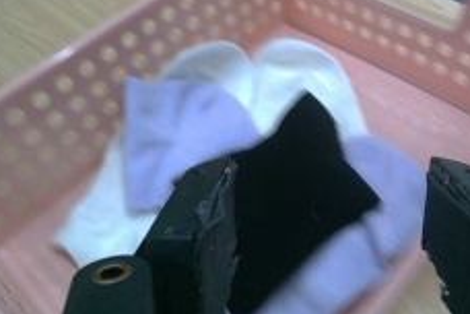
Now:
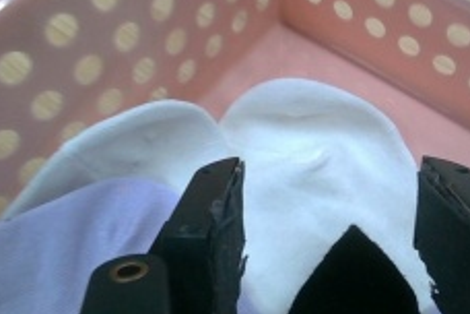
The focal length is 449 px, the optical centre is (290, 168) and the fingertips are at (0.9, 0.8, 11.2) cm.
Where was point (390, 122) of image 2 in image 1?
[337, 62]
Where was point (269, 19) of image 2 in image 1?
[279, 19]
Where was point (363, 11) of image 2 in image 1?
[325, 10]
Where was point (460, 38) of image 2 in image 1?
[367, 15]
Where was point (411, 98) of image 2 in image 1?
[352, 54]
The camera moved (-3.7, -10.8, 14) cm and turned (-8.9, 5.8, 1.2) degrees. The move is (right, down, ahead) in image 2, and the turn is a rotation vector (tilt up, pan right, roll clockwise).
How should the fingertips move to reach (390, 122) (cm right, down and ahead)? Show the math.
In image 1: (337, 62)
Lens distortion: small
With the camera's turn undone = (337, 62) rotated by (8.9, -5.8, -1.2) degrees = (289, -15)
Disparity in y = -15 - 122 = -137 px
Pixels from centre = -15 - 168 = -183 px
Depth = (focal length * move down - pixels from centre * move ahead) / disparity = (449 * (-10.8) - (-183) * 14) / (-137) = (-4849.2 - (-2562)) / (-137) = -2287.2 / (-137) = 16.7 cm
Right of the camera = (x - centre x) * depth / focal length = (390 - 290) * 16.7 / 449 = 3.7 cm
Down from the camera = (y - centre y) * depth / focal length = (122 - 168) * 16.7 / 449 = -1.7 cm
From the fingertips = (right, down, depth) - fingertips = (3.7, -1.7, 16.7) - (0.9, 0.8, 11.2) = (2.8, -2.5, 5.5) cm
Is that point where the fingertips would close? no
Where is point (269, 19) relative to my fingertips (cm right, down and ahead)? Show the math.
In image 1: (279, 19)
Lens distortion: small
With the camera's turn undone = (279, 19) rotated by (8.9, -5.8, -1.2) degrees = (227, -64)
Disparity in y = -64 - 19 = -83 px
Pixels from centre = -64 - 168 = -232 px
Depth = (focal length * move down - pixels from centre * move ahead) / disparity = (449 * (-10.8) - (-232) * 14) / (-83) = (-4849.2 - (-3248)) / (-83) = -1601.2 / (-83) = 19.3 cm
Right of the camera = (x - centre x) * depth / focal length = (269 - 290) * 19.3 / 449 = -0.9 cm
Down from the camera = (y - centre y) * depth / focal length = (19 - 168) * 19.3 / 449 = -6.4 cm
From the fingertips = (right, down, depth) - fingertips = (-0.9, -6.4, 19.3) - (0.9, 0.8, 11.2) = (-1.8, -7.2, 8.1) cm
Is that point where the fingertips would close? no
